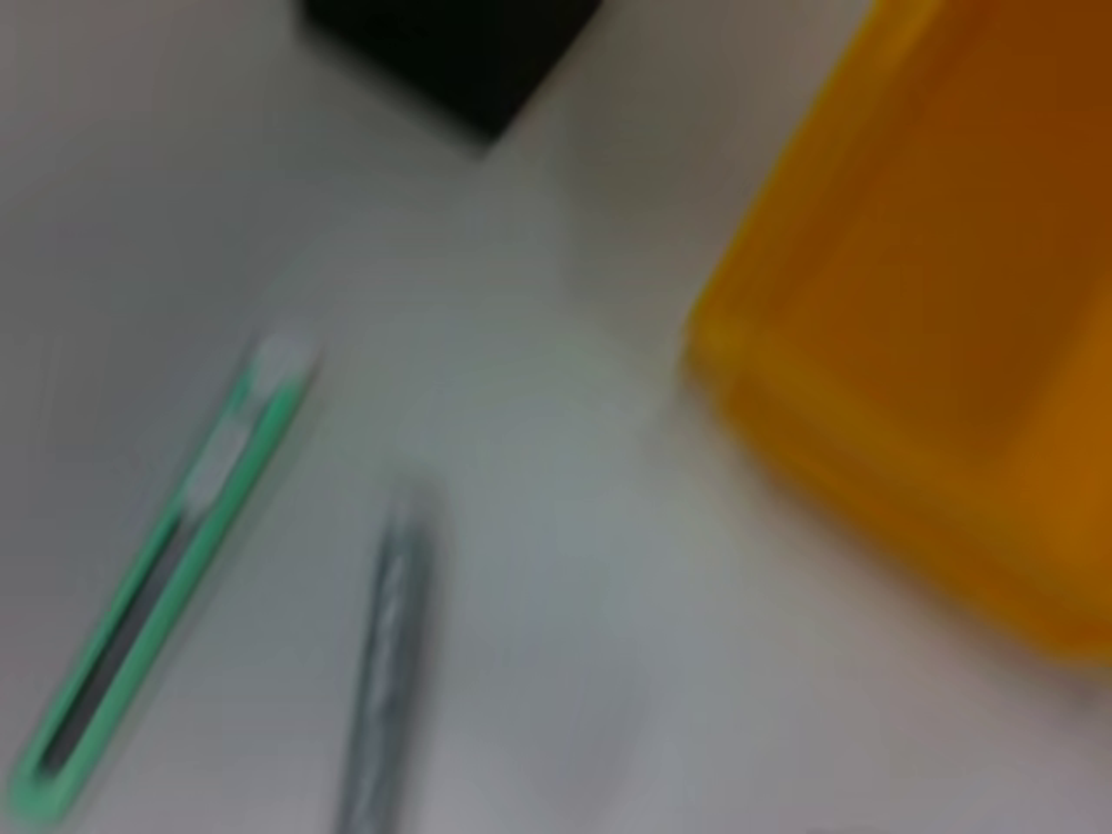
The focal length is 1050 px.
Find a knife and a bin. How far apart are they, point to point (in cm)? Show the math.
Knife: at (165, 600), depth ≈ 26.4 cm
Bin: at (939, 348), depth ≈ 28.9 cm
Difference in the image plane ≈ 21.1 cm
Depth difference = 28.9 - 26.4 = 2.5 cm
Distance = sqrt(difference in the image plane^2 + depth difference^2) = sqrt(21.1^2 + 2.5^2) = 21.2 cm
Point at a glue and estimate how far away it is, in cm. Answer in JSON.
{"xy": [386, 680], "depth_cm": 26.3}
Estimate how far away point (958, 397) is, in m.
0.285
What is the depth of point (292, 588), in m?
0.268
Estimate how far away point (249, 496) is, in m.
0.273
